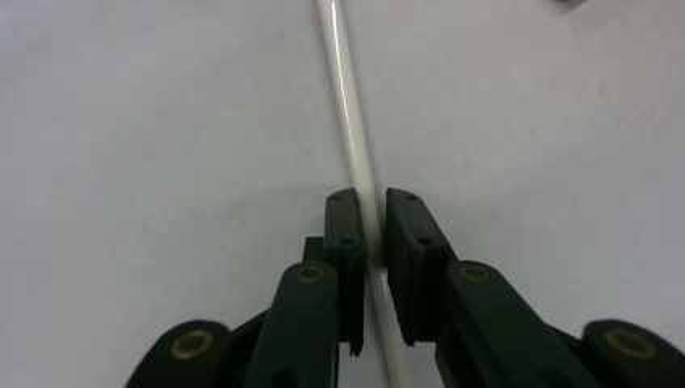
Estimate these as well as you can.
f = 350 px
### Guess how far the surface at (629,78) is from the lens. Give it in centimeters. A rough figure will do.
That's 11 centimeters.

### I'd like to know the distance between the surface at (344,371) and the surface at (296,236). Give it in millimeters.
Roughly 44 millimeters.

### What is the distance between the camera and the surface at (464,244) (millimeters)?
Looks like 111 millimeters.

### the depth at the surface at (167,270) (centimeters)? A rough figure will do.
11 centimeters or so.

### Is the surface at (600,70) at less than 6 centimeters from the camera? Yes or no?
no

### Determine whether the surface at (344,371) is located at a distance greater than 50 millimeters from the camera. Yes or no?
yes

